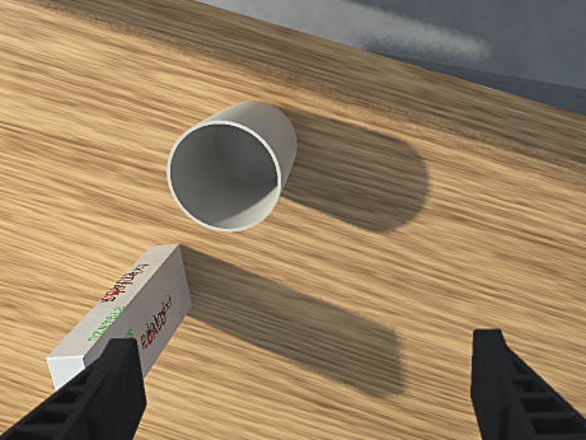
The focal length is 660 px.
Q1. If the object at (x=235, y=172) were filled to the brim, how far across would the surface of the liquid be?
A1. 5.3 cm

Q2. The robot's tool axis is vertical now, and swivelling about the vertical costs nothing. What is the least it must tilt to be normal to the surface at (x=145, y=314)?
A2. 90 deg

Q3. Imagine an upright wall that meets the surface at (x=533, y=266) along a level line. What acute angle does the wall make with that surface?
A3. 90 deg

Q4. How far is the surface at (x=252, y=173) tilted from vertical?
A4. 90 deg

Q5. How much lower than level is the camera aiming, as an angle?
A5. 66 deg

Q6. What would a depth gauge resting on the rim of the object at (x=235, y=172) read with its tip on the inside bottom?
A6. 6.1 cm

